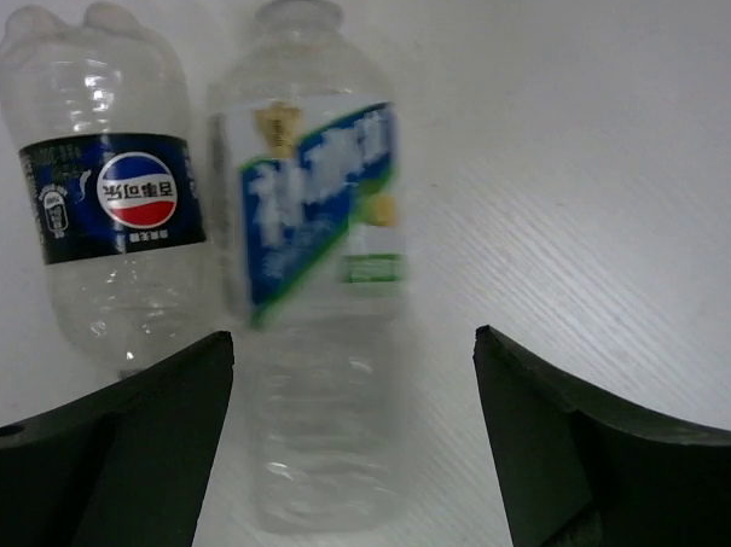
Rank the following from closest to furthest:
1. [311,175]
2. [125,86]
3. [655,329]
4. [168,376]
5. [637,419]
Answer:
[637,419] < [168,376] < [311,175] < [125,86] < [655,329]

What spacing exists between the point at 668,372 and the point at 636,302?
0.03 m

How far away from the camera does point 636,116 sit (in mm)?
208

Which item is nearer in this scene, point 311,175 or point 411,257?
point 311,175

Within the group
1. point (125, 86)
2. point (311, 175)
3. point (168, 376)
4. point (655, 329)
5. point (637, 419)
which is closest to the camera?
point (637, 419)

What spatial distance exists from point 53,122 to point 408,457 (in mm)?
187

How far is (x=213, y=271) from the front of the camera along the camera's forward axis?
0.19m

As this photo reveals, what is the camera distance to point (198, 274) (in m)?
0.18

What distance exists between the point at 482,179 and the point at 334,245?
0.307ft

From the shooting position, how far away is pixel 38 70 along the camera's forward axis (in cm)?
16.1

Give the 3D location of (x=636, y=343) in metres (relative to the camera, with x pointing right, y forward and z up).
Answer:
(0.119, 0.207, -0.031)

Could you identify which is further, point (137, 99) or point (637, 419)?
point (137, 99)

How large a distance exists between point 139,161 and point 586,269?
18.4cm

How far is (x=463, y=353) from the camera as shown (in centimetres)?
20.9

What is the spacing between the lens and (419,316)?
0.688ft

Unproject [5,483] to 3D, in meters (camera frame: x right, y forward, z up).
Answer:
(-0.044, 0.058, -0.026)

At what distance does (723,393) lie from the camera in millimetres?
206

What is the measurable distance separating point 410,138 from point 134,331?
137 millimetres

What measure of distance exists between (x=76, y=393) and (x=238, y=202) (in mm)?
136

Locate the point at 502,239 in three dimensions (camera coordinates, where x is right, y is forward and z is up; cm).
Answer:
(6.0, 20.9, 1.5)

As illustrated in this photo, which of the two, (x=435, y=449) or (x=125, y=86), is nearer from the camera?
(x=125, y=86)

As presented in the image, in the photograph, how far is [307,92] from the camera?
14.6 cm

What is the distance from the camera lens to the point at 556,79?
209 millimetres
